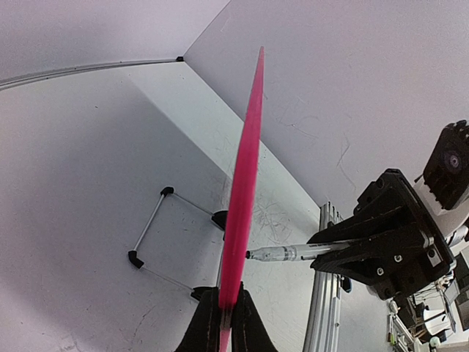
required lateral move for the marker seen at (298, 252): right
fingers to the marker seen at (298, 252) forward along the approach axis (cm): 4.0
